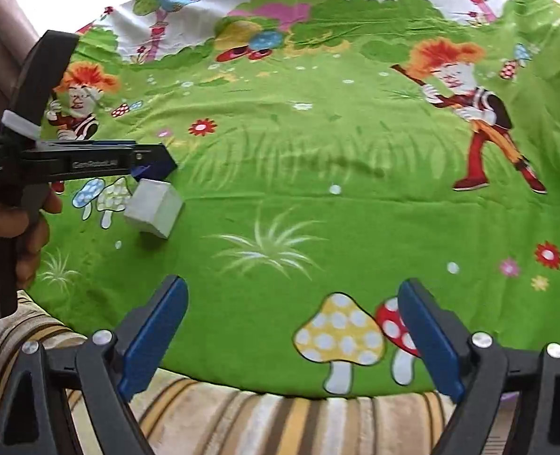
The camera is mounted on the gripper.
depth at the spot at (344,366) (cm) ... 18.7
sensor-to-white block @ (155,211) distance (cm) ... 24.2
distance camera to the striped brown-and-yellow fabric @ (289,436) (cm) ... 13.5
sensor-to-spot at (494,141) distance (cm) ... 24.2
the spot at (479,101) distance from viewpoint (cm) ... 27.0
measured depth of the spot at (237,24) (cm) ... 40.2
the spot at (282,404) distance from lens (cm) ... 16.7
